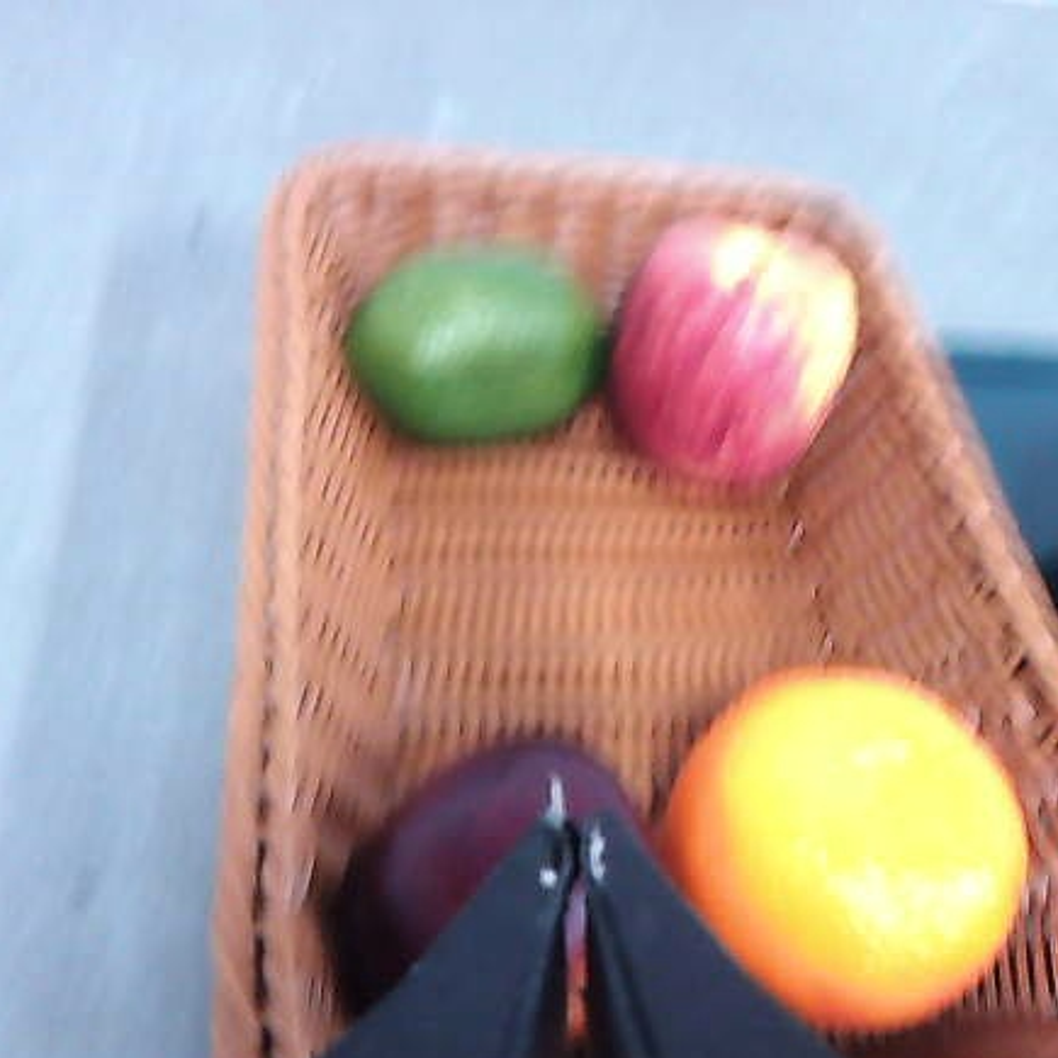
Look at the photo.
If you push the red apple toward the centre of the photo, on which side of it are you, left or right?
right
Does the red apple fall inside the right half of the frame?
yes
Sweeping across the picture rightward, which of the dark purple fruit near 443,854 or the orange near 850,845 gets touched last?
the orange
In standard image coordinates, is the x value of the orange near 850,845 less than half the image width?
no
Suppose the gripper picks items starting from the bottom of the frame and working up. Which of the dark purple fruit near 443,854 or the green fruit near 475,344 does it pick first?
the dark purple fruit
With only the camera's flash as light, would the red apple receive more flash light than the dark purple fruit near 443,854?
no
